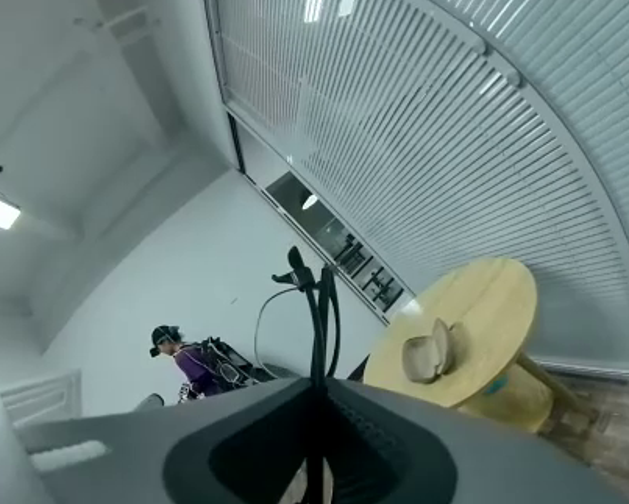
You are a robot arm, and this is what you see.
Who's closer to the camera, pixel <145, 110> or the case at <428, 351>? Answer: case at <428, 351>
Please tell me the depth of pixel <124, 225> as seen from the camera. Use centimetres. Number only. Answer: 224.1
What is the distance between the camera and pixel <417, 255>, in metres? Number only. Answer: 1.147
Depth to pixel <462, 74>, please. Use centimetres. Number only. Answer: 46.3
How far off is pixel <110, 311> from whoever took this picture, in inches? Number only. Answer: 79.7
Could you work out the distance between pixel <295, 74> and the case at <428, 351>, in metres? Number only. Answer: 1.132
